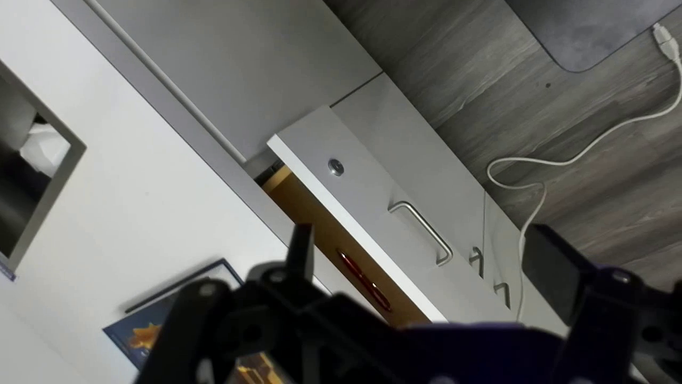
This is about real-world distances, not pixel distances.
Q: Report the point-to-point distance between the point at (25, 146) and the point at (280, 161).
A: 497 mm
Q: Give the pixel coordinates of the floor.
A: (479, 96)
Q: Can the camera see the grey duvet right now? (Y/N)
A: N
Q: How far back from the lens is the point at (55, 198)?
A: 537 mm
